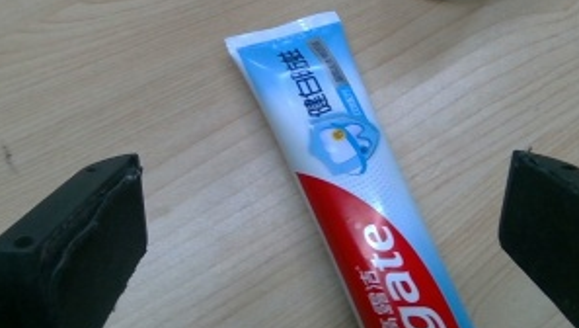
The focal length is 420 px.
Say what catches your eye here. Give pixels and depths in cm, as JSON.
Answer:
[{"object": "red-and-blue plastic toothpaste tube", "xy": [353, 198], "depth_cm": 16.4}]

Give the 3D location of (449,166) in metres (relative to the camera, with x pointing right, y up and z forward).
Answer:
(0.073, -0.001, 0.196)

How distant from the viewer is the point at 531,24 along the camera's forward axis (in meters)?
0.218

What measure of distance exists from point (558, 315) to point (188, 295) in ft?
0.502

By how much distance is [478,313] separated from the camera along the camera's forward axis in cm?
17.7

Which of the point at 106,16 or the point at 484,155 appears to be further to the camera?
the point at 106,16

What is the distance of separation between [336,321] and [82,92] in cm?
16.0

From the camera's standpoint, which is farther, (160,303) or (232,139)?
(232,139)

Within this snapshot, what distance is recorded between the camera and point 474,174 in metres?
0.195

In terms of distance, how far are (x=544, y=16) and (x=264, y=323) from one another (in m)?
0.207

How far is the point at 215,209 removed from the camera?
0.190 metres

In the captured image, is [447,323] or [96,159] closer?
[447,323]

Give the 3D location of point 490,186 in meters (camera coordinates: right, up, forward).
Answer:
(0.091, -0.010, 0.193)

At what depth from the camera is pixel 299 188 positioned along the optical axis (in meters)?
0.178

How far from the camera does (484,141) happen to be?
7.86 inches

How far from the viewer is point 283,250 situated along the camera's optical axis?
0.606ft

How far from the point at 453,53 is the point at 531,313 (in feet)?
0.405

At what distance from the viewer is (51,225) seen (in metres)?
0.065
